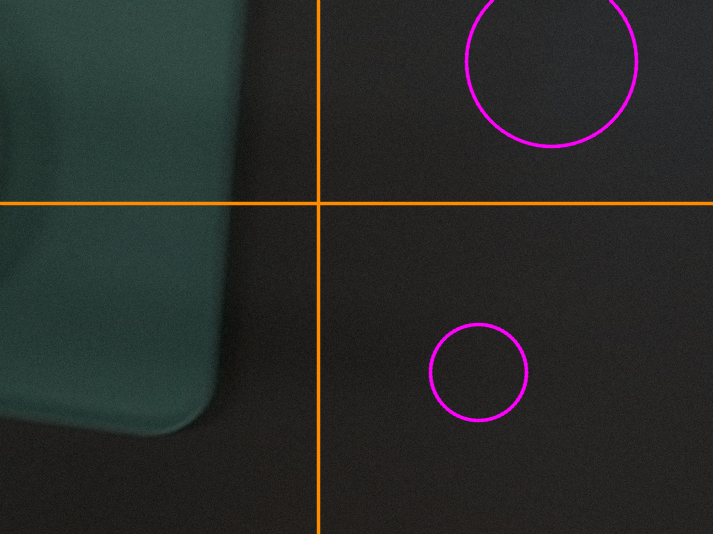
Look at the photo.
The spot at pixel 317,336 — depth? around 50 centimetres
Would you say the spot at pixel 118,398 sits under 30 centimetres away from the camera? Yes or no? no
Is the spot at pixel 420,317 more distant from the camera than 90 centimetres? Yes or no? no
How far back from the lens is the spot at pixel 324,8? around 47 centimetres
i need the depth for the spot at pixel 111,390 around 52 centimetres
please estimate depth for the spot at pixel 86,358 around 52 centimetres
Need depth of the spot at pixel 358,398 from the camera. around 51 centimetres
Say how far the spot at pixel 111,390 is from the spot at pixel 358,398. around 13 centimetres
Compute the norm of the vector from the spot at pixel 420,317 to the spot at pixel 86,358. around 18 centimetres
